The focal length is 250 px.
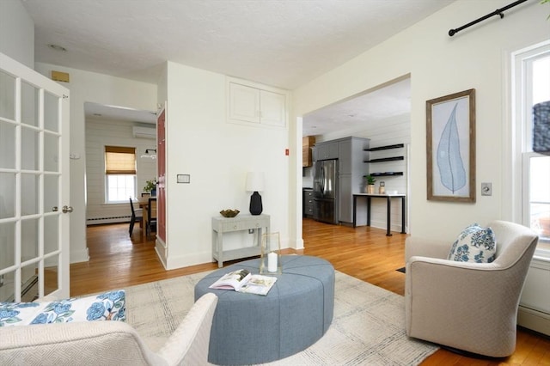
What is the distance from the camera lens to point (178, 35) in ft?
8.93

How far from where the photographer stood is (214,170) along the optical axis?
3674 millimetres

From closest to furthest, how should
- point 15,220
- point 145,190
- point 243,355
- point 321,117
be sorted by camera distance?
point 243,355 → point 15,220 → point 321,117 → point 145,190

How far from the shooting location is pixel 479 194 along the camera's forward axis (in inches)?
80.7

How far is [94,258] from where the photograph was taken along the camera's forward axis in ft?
12.3

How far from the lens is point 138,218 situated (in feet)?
18.1

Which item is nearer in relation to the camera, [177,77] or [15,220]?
[15,220]

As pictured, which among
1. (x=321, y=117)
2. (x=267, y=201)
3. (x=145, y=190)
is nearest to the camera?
(x=267, y=201)

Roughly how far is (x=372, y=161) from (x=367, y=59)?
3.73 metres

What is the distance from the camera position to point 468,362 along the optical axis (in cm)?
156

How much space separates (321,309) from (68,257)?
7.68 ft

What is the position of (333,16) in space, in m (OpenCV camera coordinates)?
(0.57, -1.63, 2.41)

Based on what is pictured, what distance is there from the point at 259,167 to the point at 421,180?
2.39m

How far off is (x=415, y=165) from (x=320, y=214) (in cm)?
473

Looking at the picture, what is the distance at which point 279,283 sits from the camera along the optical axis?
169cm

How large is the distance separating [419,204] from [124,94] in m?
4.37

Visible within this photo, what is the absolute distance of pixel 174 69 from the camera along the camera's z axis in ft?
11.0

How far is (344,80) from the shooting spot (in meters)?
3.33

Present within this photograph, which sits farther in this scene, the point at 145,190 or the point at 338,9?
the point at 145,190

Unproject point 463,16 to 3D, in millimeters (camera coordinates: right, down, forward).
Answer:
(1644, -1449, 2143)

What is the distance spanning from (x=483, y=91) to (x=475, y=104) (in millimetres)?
106

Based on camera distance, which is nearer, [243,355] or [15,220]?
[243,355]

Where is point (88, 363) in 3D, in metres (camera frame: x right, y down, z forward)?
(-0.37, 0.36, 0.49)
